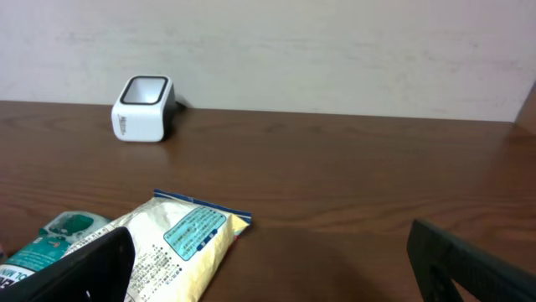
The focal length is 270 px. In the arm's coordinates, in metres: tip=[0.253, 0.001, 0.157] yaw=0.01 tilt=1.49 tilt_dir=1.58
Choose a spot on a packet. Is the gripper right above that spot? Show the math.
Packet: at (185, 230)
Where the gripper would land: below the image
Gap right in the image ≈ -0.075 m
Gap up in the image ≈ 0.123 m
Image right, in the arm's axes = (cos(yaw), sin(yaw)) = (cos(0.01), sin(0.01)) = (1.000, 0.010)
Image up, in the arm's axes = (-sin(yaw), cos(yaw)) = (-0.010, 1.000)
Move = gap right * image right + gap up * image up = -0.075 * (1.000, 0.010) + 0.123 * (-0.010, 1.000) = (-0.076, 0.122) m
New position = tip + move = (0.253, 0.001) + (-0.076, 0.122) = (0.177, 0.123) m
Length of the move = sqrt((-0.076)^2 + 0.122^2) = 0.144 m
Lined up (within 0.02 m)? 0.144 >= 0.02, so no
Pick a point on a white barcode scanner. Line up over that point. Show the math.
White barcode scanner: at (146, 106)
Where the gripper would land: below the image
Gap right in the image ≈ -0.200 m
Gap up in the image ≈ 0.361 m
Image right, in the arm's axes = (cos(yaw), sin(yaw)) = (cos(0.01), sin(0.01)) = (1.000, 0.010)
Image up, in the arm's axes = (-sin(yaw), cos(yaw)) = (-0.010, 1.000)
Move = gap right * image right + gap up * image up = -0.200 * (1.000, 0.010) + 0.361 * (-0.010, 1.000) = (-0.204, 0.359) m
New position = tip + move = (0.253, 0.001) + (-0.204, 0.359) = (0.049, 0.360) m
Length of the move = sqrt((-0.204)^2 + 0.359^2) = 0.413 m
Lined up to begin with (within 0.02 m)? 0.413 >= 0.02, so no
